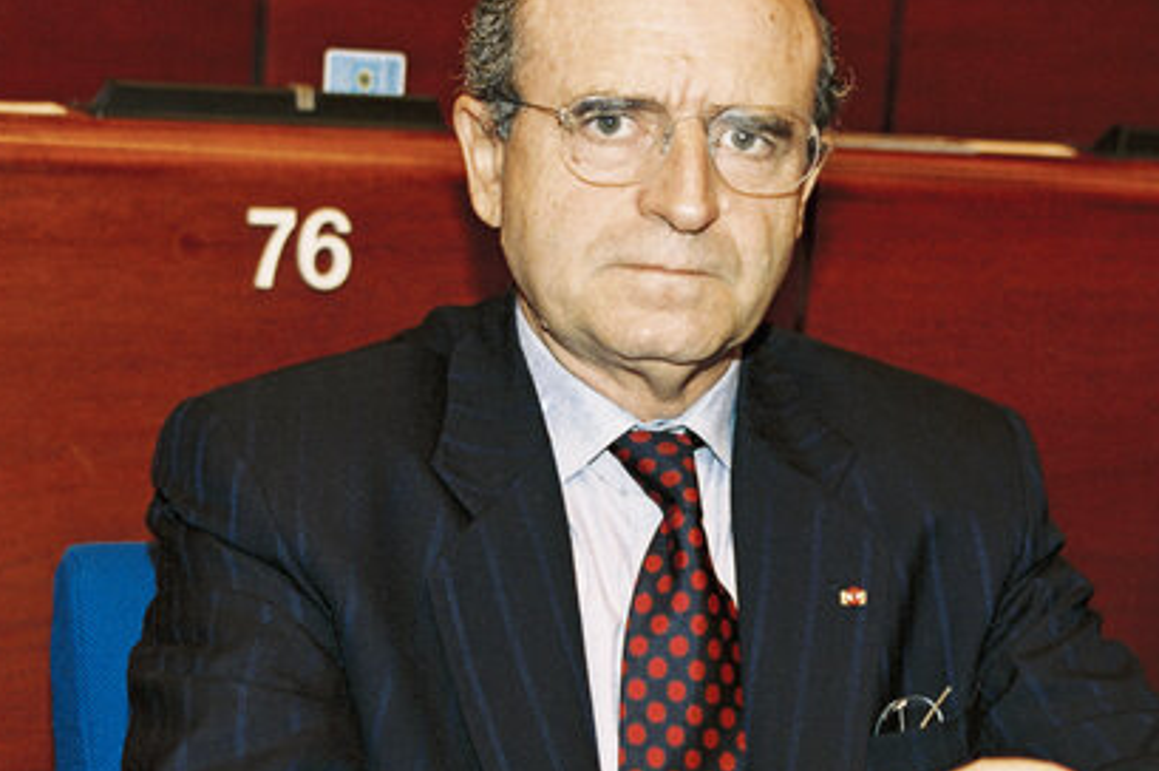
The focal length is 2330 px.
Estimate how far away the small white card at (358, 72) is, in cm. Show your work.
Edge pixels: (321, 70), (406, 75)
Actual size ≈ 7.6 cm
Size in the image = √((406 - 321)² + (75 - 70)²) = 85 px
Distance from the camera = focal length · actual size / size in the image = 2330 · 7.6 / 85 = 208.3 cm
